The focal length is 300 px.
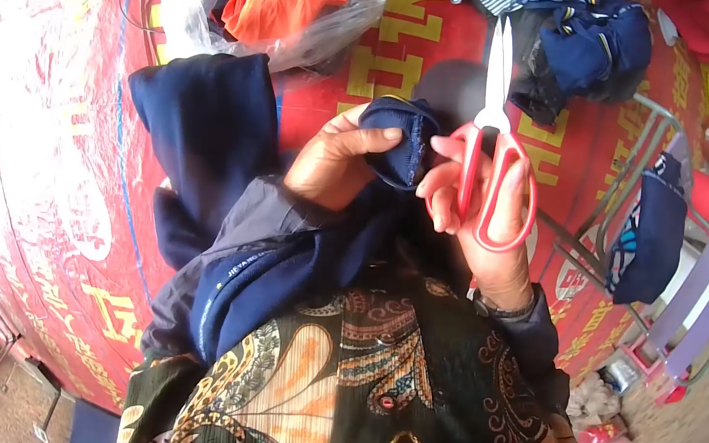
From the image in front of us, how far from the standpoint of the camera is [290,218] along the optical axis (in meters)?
0.23

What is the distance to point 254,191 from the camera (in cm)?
25.0

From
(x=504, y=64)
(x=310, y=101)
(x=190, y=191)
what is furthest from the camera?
(x=310, y=101)

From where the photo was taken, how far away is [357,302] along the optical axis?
23.0 centimetres

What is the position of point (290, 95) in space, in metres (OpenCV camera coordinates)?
(-0.156, -0.310, 0.673)

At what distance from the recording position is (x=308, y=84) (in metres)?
0.66

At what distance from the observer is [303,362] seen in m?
0.18

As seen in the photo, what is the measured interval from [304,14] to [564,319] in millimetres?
1643

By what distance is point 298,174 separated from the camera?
0.24 metres

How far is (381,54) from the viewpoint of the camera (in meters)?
0.65

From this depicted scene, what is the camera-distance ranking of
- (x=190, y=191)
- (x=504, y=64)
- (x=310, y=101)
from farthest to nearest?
(x=310, y=101) > (x=190, y=191) > (x=504, y=64)

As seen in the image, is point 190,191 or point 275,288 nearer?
point 275,288

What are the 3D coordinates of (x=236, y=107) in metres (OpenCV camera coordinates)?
(-0.126, -0.123, 0.286)

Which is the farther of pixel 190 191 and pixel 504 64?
pixel 190 191

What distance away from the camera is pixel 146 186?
2.401ft

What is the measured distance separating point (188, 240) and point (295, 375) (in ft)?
0.70

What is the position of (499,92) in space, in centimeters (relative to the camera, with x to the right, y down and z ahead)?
(11.3, -9.9, 19.5)

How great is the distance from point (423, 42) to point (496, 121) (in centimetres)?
57.5

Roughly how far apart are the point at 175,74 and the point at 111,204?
80.1 centimetres

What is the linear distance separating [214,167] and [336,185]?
14.8 centimetres

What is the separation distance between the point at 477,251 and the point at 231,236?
22.0cm

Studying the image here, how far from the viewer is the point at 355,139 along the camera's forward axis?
0.744 ft
